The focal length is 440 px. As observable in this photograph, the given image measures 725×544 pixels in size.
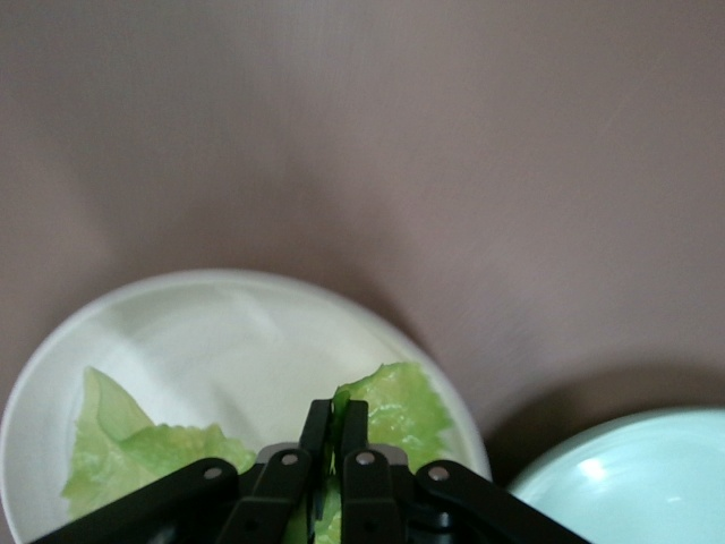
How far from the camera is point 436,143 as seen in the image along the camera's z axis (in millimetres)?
187

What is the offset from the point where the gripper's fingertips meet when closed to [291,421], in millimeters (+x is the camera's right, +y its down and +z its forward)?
(-26, 8, 49)

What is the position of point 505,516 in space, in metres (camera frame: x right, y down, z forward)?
(0.030, 0.052, 0.094)

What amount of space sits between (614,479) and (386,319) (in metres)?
0.131

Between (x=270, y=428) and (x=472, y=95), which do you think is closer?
(x=472, y=95)

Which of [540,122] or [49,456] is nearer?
[540,122]

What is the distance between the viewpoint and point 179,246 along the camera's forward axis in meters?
0.203

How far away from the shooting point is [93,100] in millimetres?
189

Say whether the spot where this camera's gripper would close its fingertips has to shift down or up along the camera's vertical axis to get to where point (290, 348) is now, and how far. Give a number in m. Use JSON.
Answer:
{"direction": "up", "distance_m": 0.029}

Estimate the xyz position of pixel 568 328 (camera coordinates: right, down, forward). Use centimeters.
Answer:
(9.4, 2.4, 20.4)

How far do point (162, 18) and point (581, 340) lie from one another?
0.761ft

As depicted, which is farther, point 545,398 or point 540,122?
point 545,398

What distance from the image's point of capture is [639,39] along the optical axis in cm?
17.5

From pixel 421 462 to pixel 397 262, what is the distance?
0.278 ft

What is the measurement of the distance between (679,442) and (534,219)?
0.120m

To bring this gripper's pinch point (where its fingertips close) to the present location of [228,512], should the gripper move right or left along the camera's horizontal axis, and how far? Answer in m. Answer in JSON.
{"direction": "left", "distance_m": 0.023}

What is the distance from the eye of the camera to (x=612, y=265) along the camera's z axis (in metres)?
0.196

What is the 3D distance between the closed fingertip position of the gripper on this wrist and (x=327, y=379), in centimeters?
4.5

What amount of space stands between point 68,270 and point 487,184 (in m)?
0.199

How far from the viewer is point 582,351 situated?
20.7 cm

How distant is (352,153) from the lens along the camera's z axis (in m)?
0.190

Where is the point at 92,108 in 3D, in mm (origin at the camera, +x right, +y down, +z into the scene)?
(-120, -74, 190)

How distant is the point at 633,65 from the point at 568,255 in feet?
0.266

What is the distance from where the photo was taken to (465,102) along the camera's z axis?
18.3cm

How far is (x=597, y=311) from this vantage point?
20.2 cm
